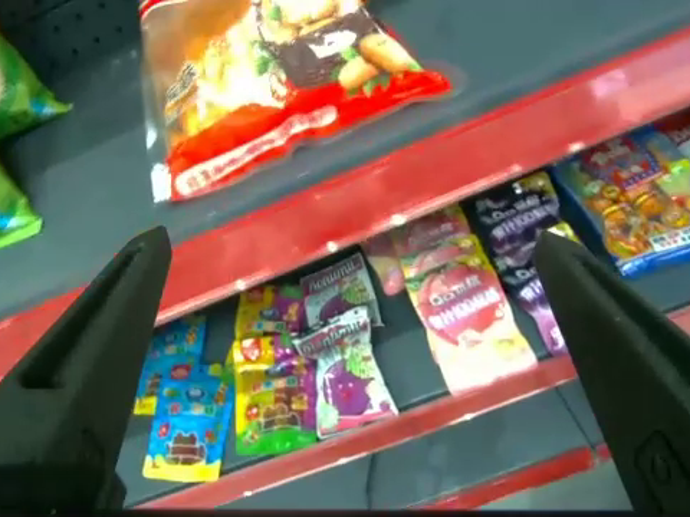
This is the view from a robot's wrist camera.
* **the point at 608,376 observed depth:** 10.1 centimeters.
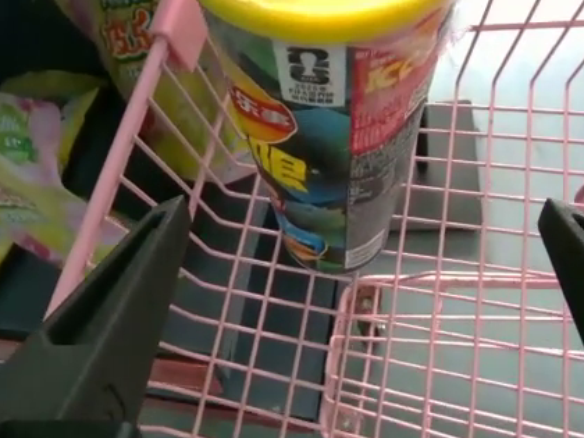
* **the point at 374,50 observed depth:** 9.8 centimeters.
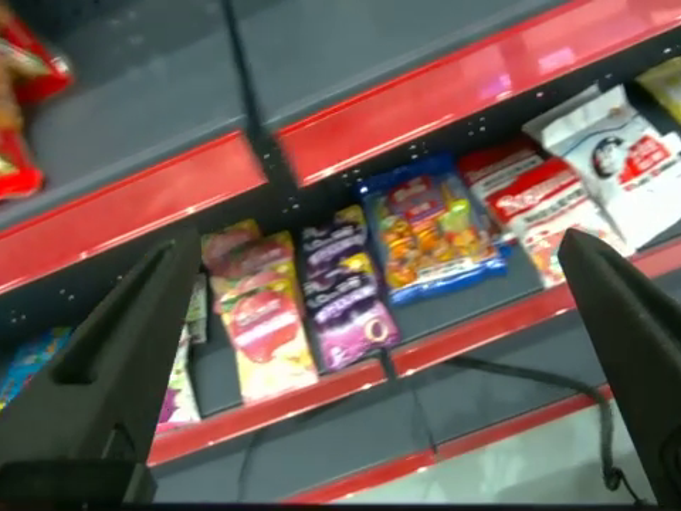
* **the point at 556,31 observed depth:** 29.4 centimeters.
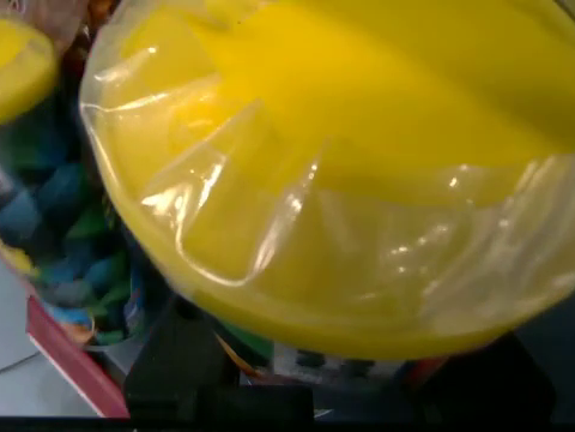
* **the point at 29,125 observed depth:** 12.4 centimeters.
